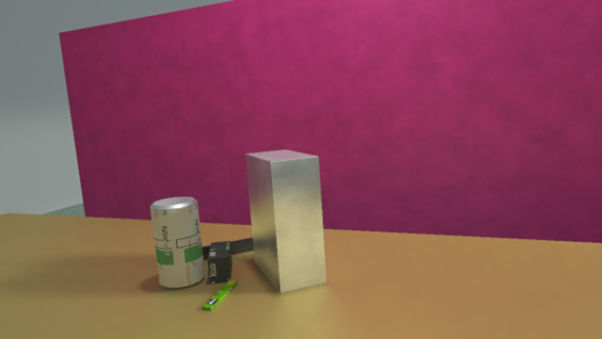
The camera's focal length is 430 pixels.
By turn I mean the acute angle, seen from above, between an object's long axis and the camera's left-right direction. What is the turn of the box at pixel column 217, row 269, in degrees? 82
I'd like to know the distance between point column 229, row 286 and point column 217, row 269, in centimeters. 3.7
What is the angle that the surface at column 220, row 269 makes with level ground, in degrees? 90
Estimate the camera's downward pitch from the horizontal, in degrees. 8
